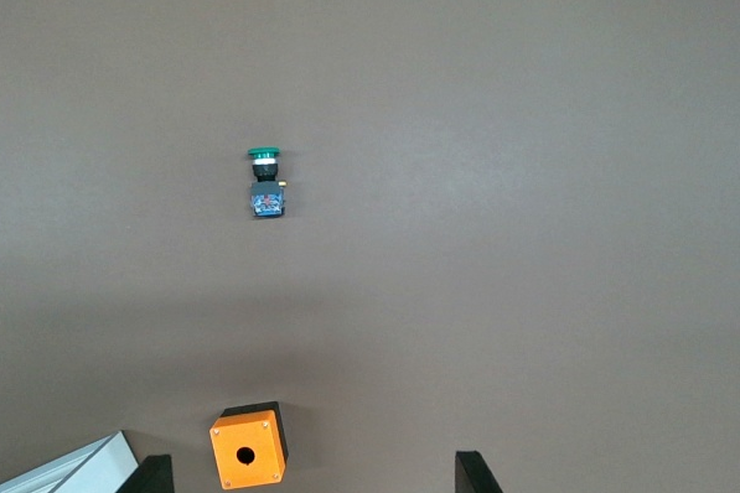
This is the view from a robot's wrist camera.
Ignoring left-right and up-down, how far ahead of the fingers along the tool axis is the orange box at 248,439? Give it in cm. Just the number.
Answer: 38.1
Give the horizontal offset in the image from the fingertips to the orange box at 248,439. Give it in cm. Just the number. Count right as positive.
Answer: -10.0
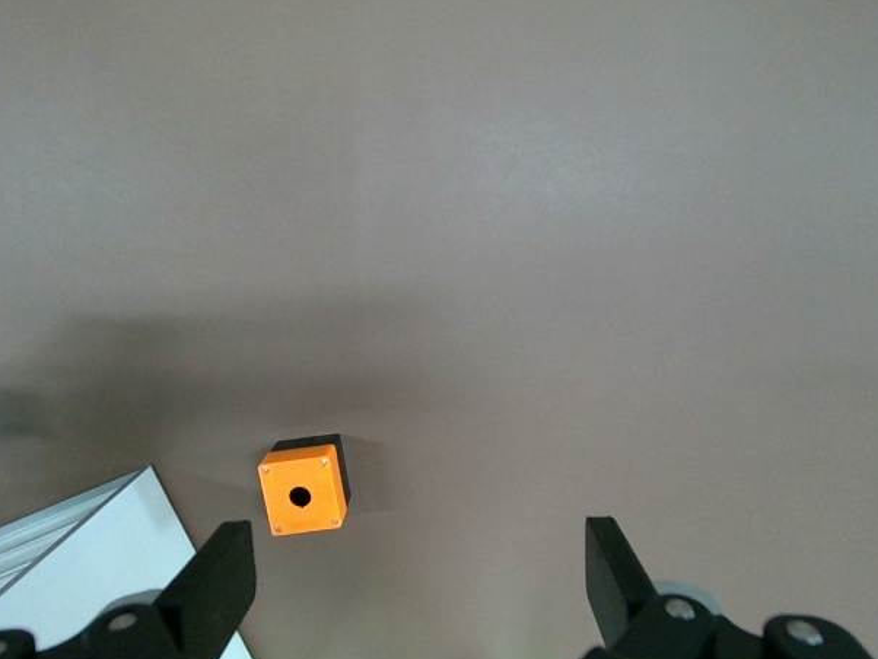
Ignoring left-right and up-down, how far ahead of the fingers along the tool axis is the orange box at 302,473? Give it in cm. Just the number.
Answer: 38.5
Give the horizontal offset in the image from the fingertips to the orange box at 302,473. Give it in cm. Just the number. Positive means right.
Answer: -13.9
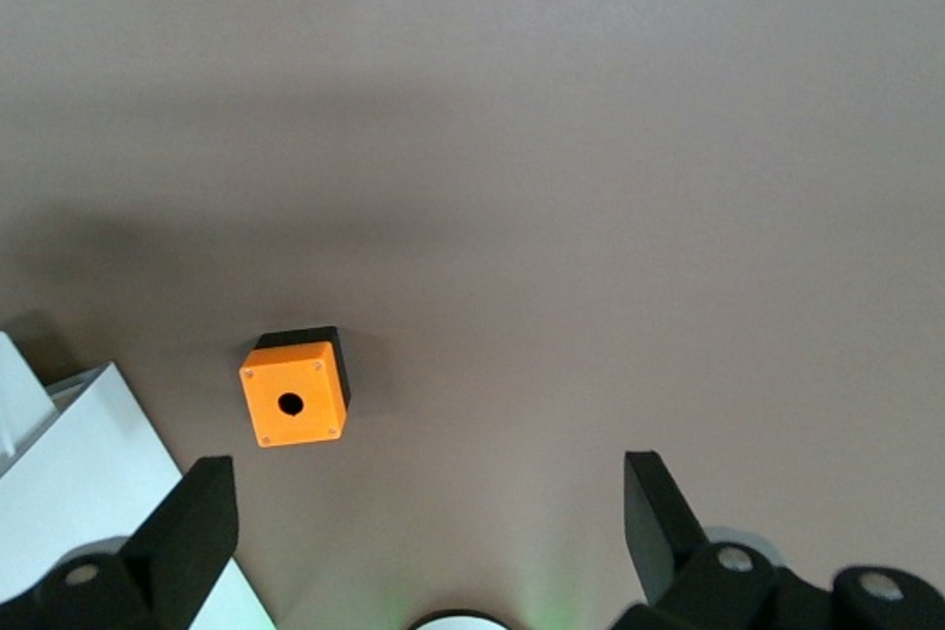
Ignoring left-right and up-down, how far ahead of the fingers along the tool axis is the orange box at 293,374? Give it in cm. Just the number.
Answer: 37.8
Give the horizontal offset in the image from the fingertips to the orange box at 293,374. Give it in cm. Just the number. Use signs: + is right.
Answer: -13.7
